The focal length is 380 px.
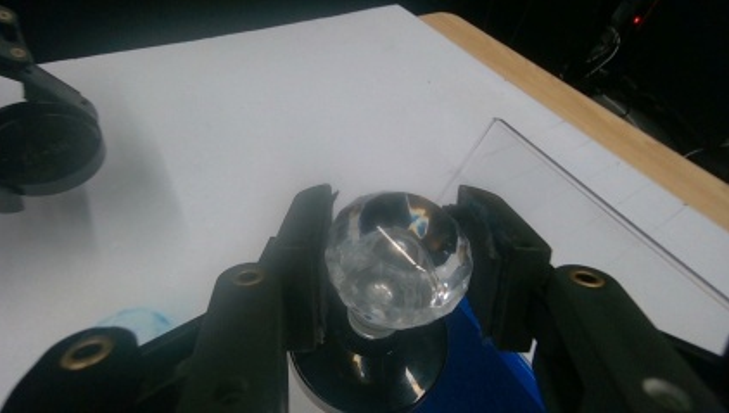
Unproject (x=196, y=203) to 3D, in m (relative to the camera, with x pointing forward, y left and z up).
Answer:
(0.251, 0.113, 0.002)

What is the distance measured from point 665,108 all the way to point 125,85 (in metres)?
1.945

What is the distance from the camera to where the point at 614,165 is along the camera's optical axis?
327mm

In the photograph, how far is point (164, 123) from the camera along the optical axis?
0.982ft

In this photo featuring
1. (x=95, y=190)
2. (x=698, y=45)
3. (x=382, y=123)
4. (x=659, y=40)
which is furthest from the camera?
(x=659, y=40)

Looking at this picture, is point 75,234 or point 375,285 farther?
point 75,234

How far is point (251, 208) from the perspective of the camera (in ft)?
0.832

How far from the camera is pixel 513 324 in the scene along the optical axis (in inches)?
3.13

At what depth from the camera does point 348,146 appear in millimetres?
306

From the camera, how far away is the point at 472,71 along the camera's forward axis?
405 mm

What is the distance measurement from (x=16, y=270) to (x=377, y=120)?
0.265 metres

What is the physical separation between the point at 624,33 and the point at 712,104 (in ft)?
1.441

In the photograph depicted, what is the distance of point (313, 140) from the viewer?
305mm

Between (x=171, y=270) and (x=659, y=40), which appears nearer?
(x=171, y=270)

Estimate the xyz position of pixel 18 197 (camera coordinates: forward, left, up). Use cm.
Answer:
(17.6, 16.4, 0.4)

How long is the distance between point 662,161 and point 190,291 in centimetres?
43.2

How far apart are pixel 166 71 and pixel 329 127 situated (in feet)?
0.547

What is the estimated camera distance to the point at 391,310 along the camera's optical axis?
8.0 cm

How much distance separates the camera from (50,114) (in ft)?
0.621

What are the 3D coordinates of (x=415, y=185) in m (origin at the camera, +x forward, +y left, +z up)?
(0.284, -0.038, 0.016)

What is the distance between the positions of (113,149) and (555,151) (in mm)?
359

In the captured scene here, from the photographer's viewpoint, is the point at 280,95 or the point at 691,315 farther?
the point at 280,95

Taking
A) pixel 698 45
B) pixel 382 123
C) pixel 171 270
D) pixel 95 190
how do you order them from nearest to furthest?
pixel 171 270 < pixel 95 190 < pixel 382 123 < pixel 698 45
